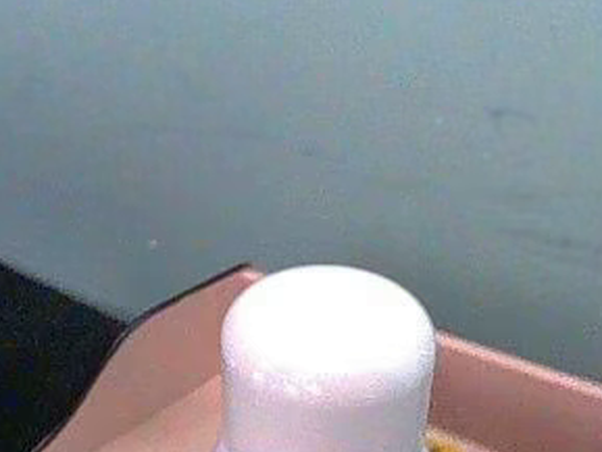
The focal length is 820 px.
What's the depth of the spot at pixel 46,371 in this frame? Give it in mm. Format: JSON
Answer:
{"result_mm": 598}
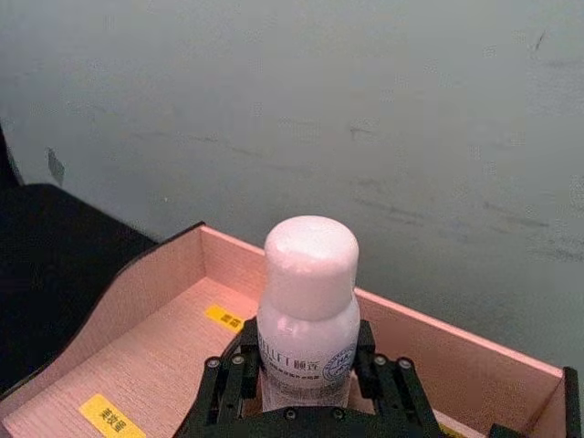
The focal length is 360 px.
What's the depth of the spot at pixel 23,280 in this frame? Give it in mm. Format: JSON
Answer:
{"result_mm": 458}
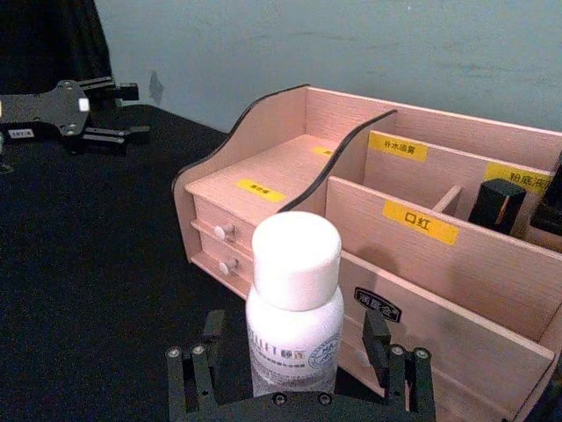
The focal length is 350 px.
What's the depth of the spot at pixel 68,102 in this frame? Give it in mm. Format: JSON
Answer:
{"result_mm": 334}
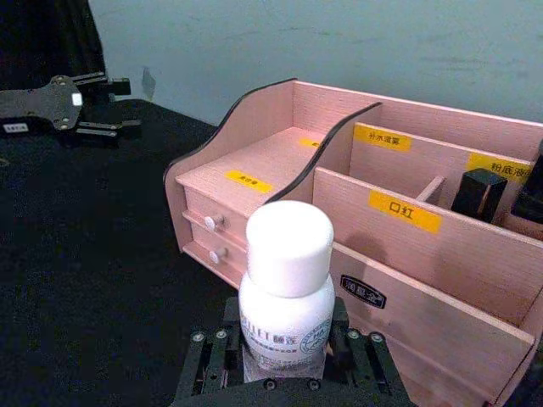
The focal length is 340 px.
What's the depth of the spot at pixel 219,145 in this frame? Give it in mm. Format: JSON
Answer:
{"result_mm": 327}
